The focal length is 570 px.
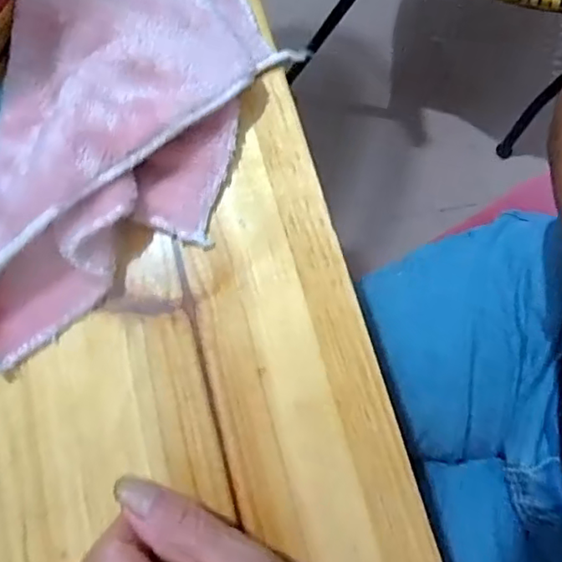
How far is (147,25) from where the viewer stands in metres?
0.282

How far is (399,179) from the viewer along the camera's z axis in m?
0.888

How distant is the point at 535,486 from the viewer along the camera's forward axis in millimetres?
411

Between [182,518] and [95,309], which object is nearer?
[182,518]

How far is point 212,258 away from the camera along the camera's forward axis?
308mm

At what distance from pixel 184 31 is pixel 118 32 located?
1.34 inches

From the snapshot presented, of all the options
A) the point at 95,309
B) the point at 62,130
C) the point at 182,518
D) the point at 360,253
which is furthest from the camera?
the point at 360,253

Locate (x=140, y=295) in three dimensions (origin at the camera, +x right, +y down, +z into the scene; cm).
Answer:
(-7.5, 0.5, 30.3)

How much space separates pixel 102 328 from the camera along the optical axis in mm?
301

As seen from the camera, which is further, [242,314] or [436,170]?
[436,170]

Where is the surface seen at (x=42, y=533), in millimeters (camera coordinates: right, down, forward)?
(-113, 116, 287)

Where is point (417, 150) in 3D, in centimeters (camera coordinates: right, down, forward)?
(21.8, -21.6, 90.7)

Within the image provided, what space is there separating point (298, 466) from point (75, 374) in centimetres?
12.0

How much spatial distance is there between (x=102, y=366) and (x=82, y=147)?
111 mm

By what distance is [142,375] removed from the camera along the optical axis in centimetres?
30.0

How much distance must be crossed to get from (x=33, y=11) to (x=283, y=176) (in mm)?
162

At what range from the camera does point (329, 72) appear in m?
0.909

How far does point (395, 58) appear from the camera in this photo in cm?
91.0

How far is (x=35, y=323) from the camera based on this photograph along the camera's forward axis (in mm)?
292

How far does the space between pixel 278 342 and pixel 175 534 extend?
101 millimetres

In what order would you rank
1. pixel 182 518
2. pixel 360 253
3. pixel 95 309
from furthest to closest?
pixel 360 253 → pixel 95 309 → pixel 182 518

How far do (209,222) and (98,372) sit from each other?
95 mm

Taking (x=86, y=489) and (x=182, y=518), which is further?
(x=86, y=489)
